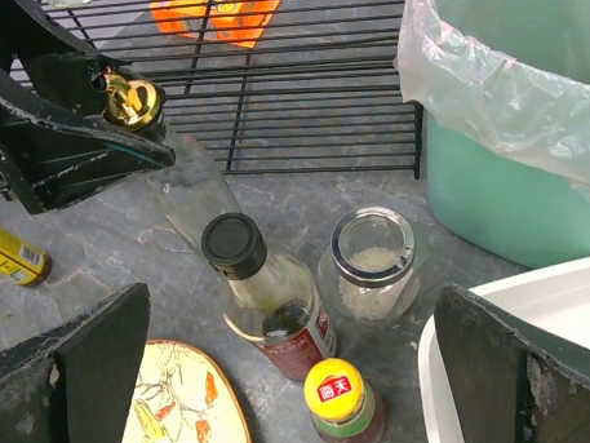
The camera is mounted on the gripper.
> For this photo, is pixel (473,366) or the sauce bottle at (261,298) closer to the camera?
The nearer one is pixel (473,366).
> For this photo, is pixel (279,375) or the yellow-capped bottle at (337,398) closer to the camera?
The nearer one is the yellow-capped bottle at (337,398).
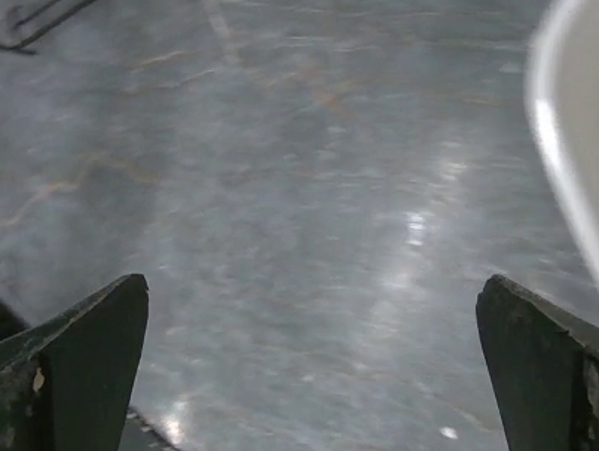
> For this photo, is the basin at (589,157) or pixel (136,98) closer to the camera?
The nearer one is the basin at (589,157).
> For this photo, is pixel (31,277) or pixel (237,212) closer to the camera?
The nearer one is pixel (237,212).
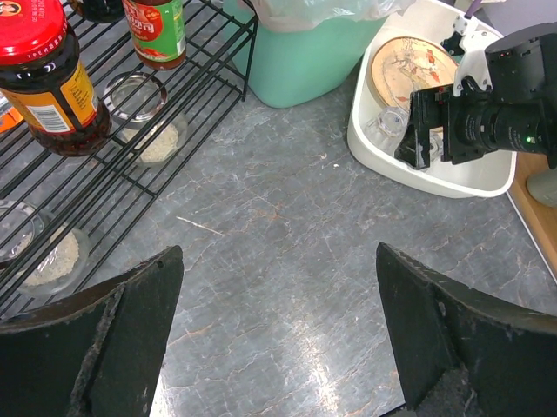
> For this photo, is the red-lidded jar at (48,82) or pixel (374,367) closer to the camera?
The nearer one is the red-lidded jar at (48,82).
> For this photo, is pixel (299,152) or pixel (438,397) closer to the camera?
The nearer one is pixel (438,397).
